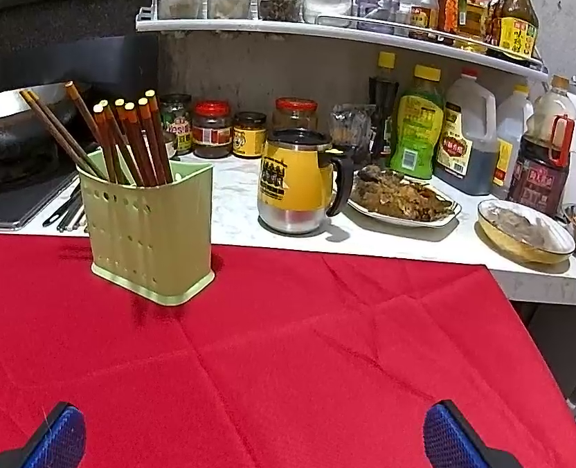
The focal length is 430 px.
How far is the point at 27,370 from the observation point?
0.321 meters

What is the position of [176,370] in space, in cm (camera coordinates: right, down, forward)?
(-9.8, 11.8, 35.1)

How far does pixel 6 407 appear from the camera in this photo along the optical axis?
11.04 inches

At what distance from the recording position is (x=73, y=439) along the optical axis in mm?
91

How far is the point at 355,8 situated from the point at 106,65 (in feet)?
1.743

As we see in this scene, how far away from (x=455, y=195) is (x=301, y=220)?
1.374 feet

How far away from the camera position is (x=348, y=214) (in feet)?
2.242

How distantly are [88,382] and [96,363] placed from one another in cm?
2.5

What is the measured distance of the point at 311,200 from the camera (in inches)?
22.39

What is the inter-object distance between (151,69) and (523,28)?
770mm

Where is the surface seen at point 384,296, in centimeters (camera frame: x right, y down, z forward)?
(11.2, 7.0, 47.9)

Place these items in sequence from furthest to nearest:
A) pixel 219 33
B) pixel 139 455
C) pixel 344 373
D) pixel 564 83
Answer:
1. pixel 219 33
2. pixel 564 83
3. pixel 344 373
4. pixel 139 455

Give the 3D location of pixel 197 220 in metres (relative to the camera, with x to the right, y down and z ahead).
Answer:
(-0.090, -0.014, 0.423)

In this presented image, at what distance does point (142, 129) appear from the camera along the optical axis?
308 mm

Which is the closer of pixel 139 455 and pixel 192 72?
pixel 139 455

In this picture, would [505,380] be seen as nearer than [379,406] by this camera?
No

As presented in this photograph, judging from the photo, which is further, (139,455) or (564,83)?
(564,83)

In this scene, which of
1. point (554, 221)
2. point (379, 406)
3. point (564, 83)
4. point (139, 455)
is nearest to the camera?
point (139, 455)

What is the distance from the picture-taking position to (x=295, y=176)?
551mm

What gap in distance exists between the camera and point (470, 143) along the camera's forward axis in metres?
0.817

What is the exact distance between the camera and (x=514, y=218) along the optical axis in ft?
2.169

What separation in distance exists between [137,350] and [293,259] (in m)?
0.234

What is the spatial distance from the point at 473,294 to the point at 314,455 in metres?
0.314
